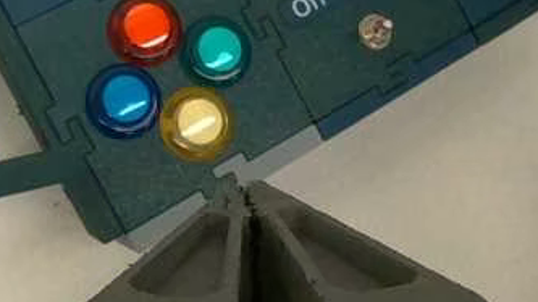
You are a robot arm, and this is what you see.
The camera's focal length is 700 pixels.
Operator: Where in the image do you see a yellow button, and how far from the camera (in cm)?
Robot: (196,121), 30.4 cm
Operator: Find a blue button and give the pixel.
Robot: (126,102)
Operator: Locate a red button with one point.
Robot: (142,28)
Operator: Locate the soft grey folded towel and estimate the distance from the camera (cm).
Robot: Can't see any soft grey folded towel
